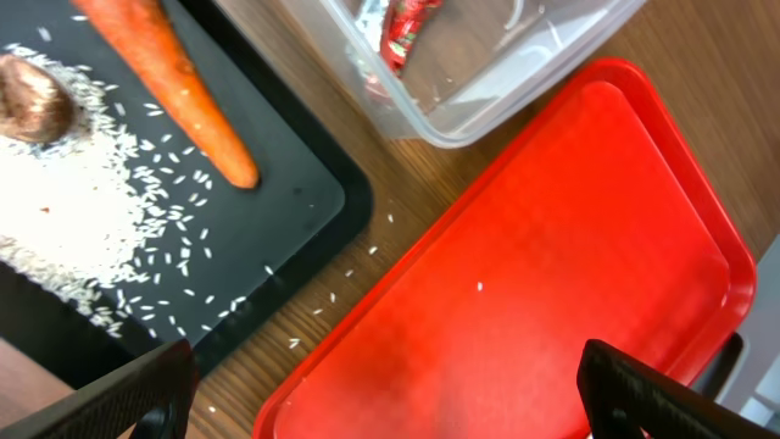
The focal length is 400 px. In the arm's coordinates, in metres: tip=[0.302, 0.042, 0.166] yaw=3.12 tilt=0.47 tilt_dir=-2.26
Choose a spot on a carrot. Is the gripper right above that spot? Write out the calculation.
Carrot: at (183, 84)
Spot straight below the gripper: (312, 248)
Gap right in the picture ≈ -0.069 m
Gap up in the picture ≈ 0.094 m
Picture right, in the arm's axes = (cos(yaw), sin(yaw)) = (cos(3.12), sin(3.12)) = (-1.000, 0.022)
Picture up, in the arm's axes = (-sin(yaw), cos(yaw)) = (-0.022, -1.000)
Move = gap right × picture right + gap up × picture up = -0.069 × (-1.000, 0.022) + 0.094 × (-0.022, -1.000) = (0.067, -0.096) m
Target = tip + move = (0.302, 0.042) + (0.067, -0.096) = (0.369, -0.054) m
Distance to move = √(0.067² + (-0.096)²) = 0.117 m
Lined up (within 0.02 m)? 0.117 ≥ 0.02, so no
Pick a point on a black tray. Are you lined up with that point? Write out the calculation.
Black tray: at (293, 209)
Spot straight below the gripper: (312, 248)
Gap right in the picture ≈ -0.012 m
Gap up in the picture ≈ 0.026 m
Picture right, in the arm's axes = (cos(yaw), sin(yaw)) = (cos(3.12), sin(3.12)) = (-1.000, 0.022)
Picture up, in the arm's axes = (-sin(yaw), cos(yaw)) = (-0.022, -1.000)
Move = gap right × picture right + gap up × picture up = -0.012 × (-1.000, 0.022) + 0.026 × (-0.022, -1.000) = (0.011, -0.026) m
Target = tip + move = (0.302, 0.042) + (0.011, -0.026) = (0.313, 0.016) m
Distance to move = √(0.011² + (-0.026)²) = 0.028 m
Lined up (within 0.02 m)? 0.028 ≥ 0.02, so no
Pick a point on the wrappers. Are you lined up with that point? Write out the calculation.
Wrappers: at (408, 29)
Spot straight below the gripper: (312, 248)
Gap right in the picture ≈ 0.062 m
Gap up in the picture ≈ 0.140 m
Picture right, in the arm's axes = (cos(yaw), sin(yaw)) = (cos(3.12), sin(3.12)) = (-1.000, 0.022)
Picture up, in the arm's axes = (-sin(yaw), cos(yaw)) = (-0.022, -1.000)
Move = gap right × picture right + gap up × picture up = 0.062 × (-1.000, 0.022) + 0.140 × (-0.022, -1.000) = (-0.065, -0.139) m
Target = tip + move = (0.302, 0.042) + (-0.065, -0.139) = (0.237, -0.097) m
Distance to move = √((-0.065)² + (-0.139)²) = 0.153 m
Lined up (within 0.02 m)? 0.153 ≥ 0.02, so no
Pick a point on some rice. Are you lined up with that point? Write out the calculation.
Rice: at (73, 209)
Spot straight below the gripper: (312, 248)
Gap right in the picture ≈ -0.133 m
Gap up in the picture ≈ 0.027 m
Picture right, in the arm's axes = (cos(yaw), sin(yaw)) = (cos(3.12), sin(3.12)) = (-1.000, 0.022)
Picture up, in the arm's axes = (-sin(yaw), cos(yaw)) = (-0.022, -1.000)
Move = gap right × picture right + gap up × picture up = -0.133 × (-1.000, 0.022) + 0.027 × (-0.022, -1.000) = (0.132, -0.030) m
Target = tip + move = (0.302, 0.042) + (0.132, -0.030) = (0.434, 0.012) m
Distance to move = √(0.132² + (-0.030)²) = 0.135 m
Lined up (within 0.02 m)? 0.135 ≥ 0.02, so no
